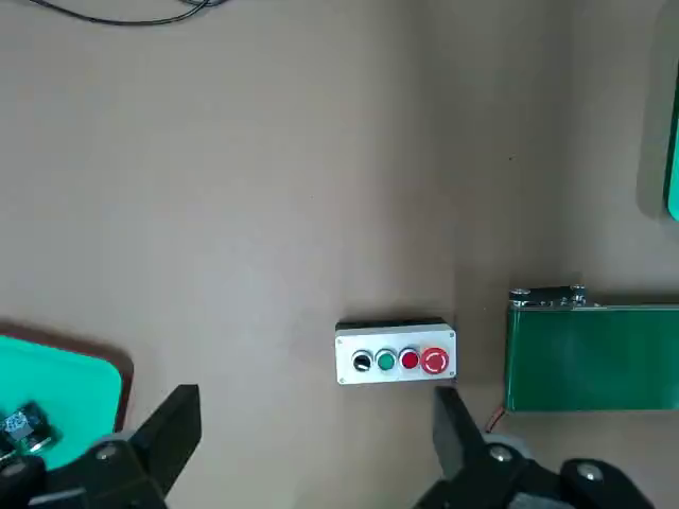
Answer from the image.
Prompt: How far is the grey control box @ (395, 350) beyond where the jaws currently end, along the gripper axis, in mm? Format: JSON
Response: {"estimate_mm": 410}

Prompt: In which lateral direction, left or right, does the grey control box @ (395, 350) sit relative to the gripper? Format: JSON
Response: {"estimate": "right"}

